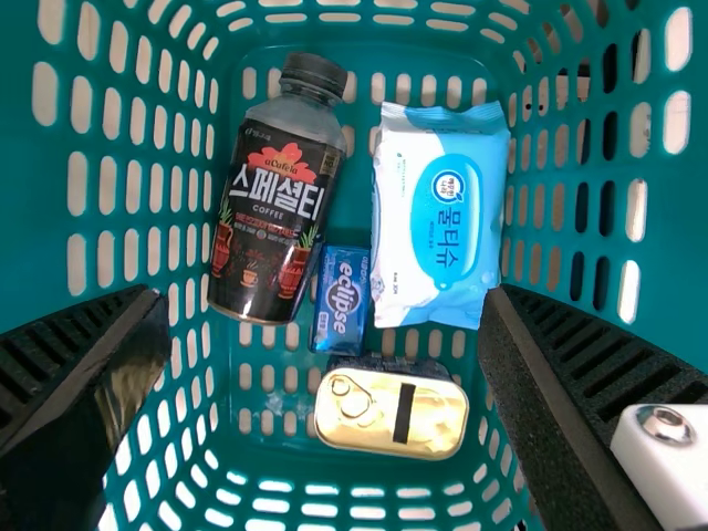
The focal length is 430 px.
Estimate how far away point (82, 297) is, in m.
0.18
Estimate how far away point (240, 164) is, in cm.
25.0
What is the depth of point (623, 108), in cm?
17.9
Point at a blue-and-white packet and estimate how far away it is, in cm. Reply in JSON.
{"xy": [443, 221], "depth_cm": 26.6}
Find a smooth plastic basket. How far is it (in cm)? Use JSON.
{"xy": [22, 254], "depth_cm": 15.1}
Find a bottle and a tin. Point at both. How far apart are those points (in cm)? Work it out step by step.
Bottle: pixel (269, 226), depth ≈ 25.1 cm
Tin: pixel (376, 415), depth ≈ 28.5 cm
Difference in the image plane ≈ 13.8 cm
Depth difference = 28.5 - 25.1 = 3.4 cm
Total distance = √(difference in the image plane² + depth difference²) = √(13.8² + 3.4²) = 14.2 cm
